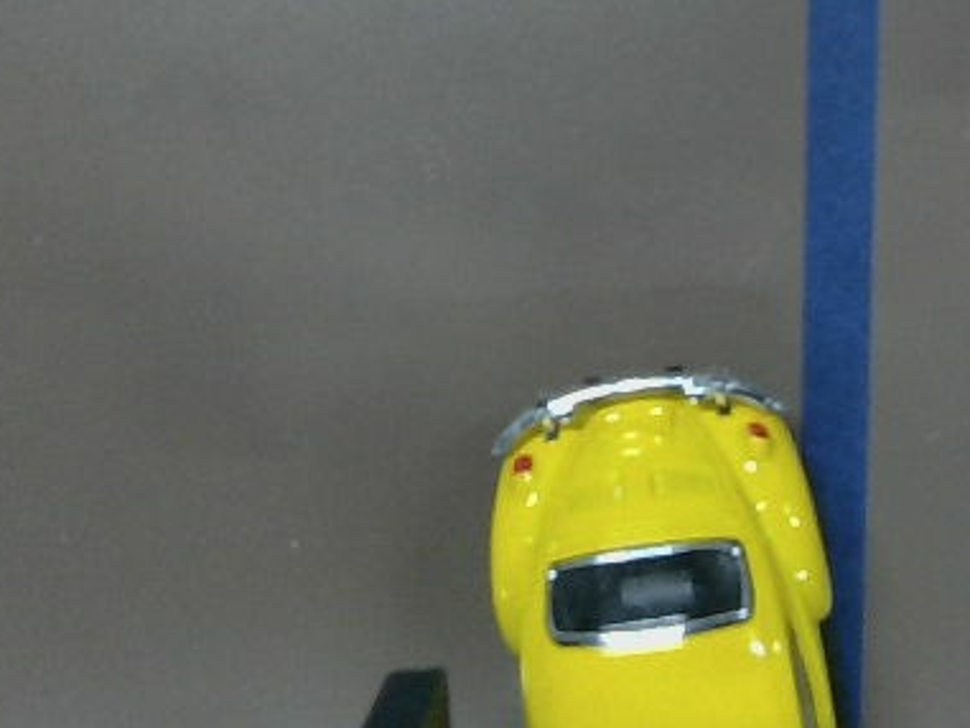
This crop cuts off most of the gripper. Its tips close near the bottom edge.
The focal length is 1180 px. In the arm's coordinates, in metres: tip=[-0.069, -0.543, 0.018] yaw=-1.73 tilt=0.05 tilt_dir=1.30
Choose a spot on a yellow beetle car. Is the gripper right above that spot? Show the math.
Yellow beetle car: at (658, 548)
Spot straight below the gripper: (746, 708)
Error right in the image ≈ -0.012 m
Error up in the image ≈ 0.023 m
Image right, in the arm's axes = (cos(yaw), sin(yaw)) = (cos(-1.73), sin(-1.73)) = (-0.159, -0.987)
Image up, in the arm's axes = (-sin(yaw), cos(yaw)) = (0.987, -0.159)
Move = error right * image right + error up * image up = -0.012 * (-0.159, -0.987) + 0.023 * (0.987, -0.159) = (0.025, 0.008) m
New position = tip + move = (-0.069, -0.543) + (0.025, 0.008) = (-0.044, -0.535) m
Length of the move = sqrt(0.025^2 + 0.008^2) = 0.026 m
Lined up (within 0.02 m)? 0.026 >= 0.02, so no
